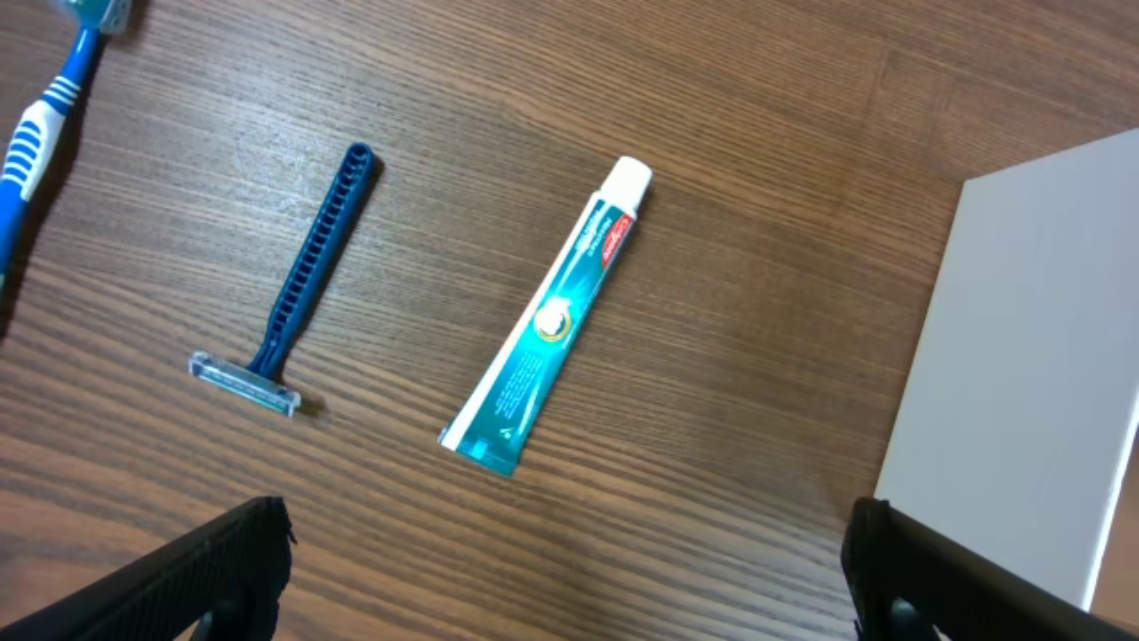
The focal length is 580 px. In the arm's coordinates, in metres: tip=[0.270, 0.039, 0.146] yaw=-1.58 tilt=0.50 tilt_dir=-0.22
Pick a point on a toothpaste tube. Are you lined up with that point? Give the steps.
Toothpaste tube: pixel (484, 435)
Where the gripper would land: (528, 412)
Offset right in the image ≈ -0.018 m
Offset up in the image ≈ -0.010 m
Image right, in the arm's axes = (cos(yaw), sin(yaw)) = (cos(-1.58), sin(-1.58)) = (-0.009, -1.000)
Image up, in the arm's axes = (-sin(yaw), cos(yaw)) = (1.000, -0.009)
Move = offset right × image right + offset up × image up = -0.018 × (-0.009, -1.000) + (-0.010) × (1.000, -0.009) = (-0.010, 0.018) m
Goal = tip + move = (0.270, 0.039) + (-0.010, 0.018) = (0.260, 0.057) m
Length of the move = √((-0.010)² + 0.018²) = 0.021 m
Lined up (within 0.02 m)? 0.021 ≥ 0.02, so no
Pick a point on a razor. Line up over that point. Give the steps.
Razor: pixel (251, 381)
Where the gripper would land: (528, 412)
Offset right in the image ≈ -0.108 m
Offset up in the image ≈ 0.013 m
Image right, in the arm's axes = (cos(yaw), sin(yaw)) = (cos(-1.58), sin(-1.58)) = (-0.009, -1.000)
Image up, in the arm's axes = (-sin(yaw), cos(yaw)) = (1.000, -0.009)
Move = offset right × image right + offset up × image up = -0.108 × (-0.009, -1.000) + 0.013 × (1.000, -0.009) = (0.014, 0.108) m
Goal = tip + move = (0.270, 0.039) + (0.014, 0.108) = (0.284, 0.147) m
Length of the move = √(0.014² + 0.108²) = 0.109 m
Already lined up (within 0.02 m)? 0.109 ≥ 0.02, so no
